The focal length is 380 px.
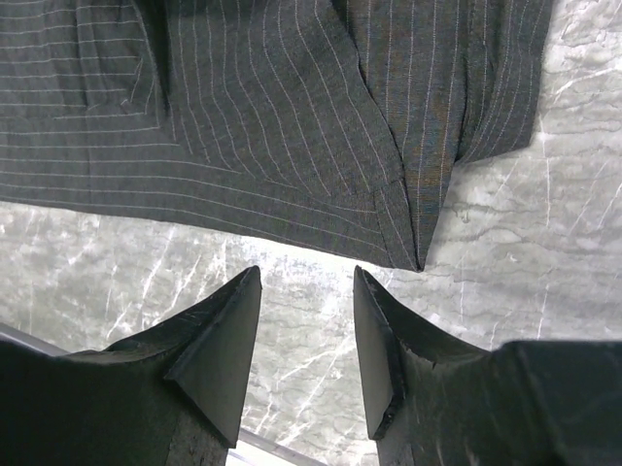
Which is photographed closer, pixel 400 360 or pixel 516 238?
pixel 400 360

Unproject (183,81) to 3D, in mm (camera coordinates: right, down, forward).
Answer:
(-91, -101, 255)

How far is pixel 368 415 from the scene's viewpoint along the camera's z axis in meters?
0.103

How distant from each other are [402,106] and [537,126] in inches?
2.77

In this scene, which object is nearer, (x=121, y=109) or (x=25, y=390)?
(x=25, y=390)

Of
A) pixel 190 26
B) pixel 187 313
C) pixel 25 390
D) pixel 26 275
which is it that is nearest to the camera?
pixel 25 390

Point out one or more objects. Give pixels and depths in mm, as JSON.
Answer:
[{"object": "black shirt", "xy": [244, 127], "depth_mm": 244}]

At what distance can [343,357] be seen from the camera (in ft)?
0.845

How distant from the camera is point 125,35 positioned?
27.0cm

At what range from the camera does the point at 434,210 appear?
207mm

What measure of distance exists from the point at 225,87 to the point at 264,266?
0.121m

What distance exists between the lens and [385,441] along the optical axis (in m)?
0.080

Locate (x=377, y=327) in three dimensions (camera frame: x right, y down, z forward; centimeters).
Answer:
(1.4, 2.2, 8.8)

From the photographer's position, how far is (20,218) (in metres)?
0.360

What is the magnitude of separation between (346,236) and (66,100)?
255 mm

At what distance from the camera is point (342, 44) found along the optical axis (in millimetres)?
205

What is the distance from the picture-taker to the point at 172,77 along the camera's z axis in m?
0.260

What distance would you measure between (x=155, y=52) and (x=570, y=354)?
291mm
